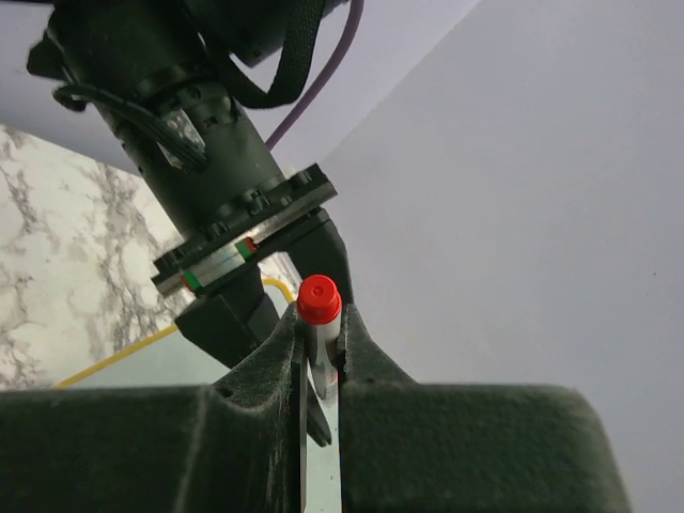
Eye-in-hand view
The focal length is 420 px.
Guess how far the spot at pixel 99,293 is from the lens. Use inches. 18.1
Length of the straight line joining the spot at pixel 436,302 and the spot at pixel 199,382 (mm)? 498
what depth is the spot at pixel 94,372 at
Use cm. 33.3
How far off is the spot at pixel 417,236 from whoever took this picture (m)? 0.783
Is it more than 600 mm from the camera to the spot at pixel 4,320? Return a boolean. false
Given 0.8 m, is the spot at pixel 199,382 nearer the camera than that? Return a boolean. true
